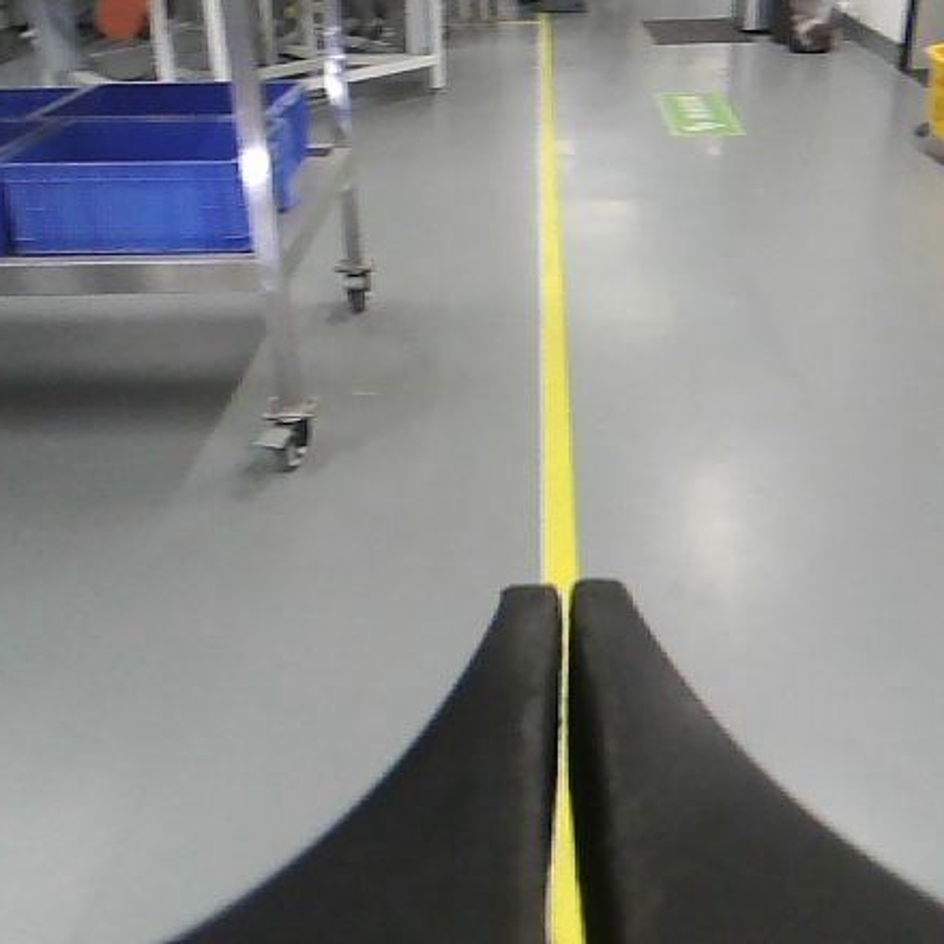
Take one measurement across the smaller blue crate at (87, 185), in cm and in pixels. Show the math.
Physical size: about 40.7 cm
Endpoints: (3, 185), (241, 185)
Size in the image = 241 - 3 = 238 px
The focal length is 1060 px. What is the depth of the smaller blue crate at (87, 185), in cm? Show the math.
Distance = focal length * physical size / size in the image = 1060 * 40.7 / 238 = 181.3 cm
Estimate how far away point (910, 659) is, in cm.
148.8
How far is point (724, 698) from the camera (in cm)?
142.5
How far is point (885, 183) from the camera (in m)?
3.512
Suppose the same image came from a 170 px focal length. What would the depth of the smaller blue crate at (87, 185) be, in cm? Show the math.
Distance = focal length * physical size / size in the image = 170 * 40.7 / 238 = 29.1 cm
